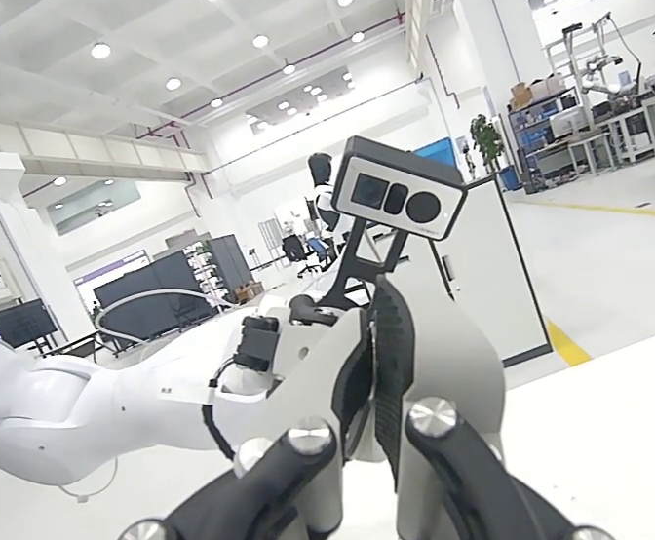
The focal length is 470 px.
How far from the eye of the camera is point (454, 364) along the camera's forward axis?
0.10 m

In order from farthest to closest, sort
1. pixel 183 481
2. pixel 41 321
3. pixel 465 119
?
pixel 465 119 > pixel 41 321 > pixel 183 481

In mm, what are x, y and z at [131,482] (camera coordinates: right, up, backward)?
(-1195, -1291, -2759)

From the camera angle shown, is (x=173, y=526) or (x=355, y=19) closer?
(x=173, y=526)

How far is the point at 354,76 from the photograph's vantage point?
6739 mm

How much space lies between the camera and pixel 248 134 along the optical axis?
696.2cm

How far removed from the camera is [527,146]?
5822 mm

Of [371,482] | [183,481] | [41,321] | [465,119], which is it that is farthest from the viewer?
[465,119]

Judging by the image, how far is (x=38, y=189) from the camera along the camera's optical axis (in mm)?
6717

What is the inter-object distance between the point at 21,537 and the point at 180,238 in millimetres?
4566

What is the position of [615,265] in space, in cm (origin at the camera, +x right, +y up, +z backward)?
(185.4, 3.9, -289.3)

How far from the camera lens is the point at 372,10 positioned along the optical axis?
22.257 feet

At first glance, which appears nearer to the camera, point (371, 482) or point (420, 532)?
point (420, 532)

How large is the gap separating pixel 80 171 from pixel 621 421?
741.2 cm

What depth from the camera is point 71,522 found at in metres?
2.57

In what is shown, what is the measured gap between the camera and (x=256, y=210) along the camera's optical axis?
6.68 m

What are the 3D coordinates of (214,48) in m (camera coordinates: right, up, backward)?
(-1.447, 2.903, -6.291)

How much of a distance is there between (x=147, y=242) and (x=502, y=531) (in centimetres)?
709.6

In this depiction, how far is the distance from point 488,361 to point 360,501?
477 millimetres

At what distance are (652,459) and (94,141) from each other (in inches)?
301.34

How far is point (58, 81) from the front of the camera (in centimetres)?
561.3

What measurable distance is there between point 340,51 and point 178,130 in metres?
2.63

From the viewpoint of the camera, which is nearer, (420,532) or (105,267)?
(420,532)
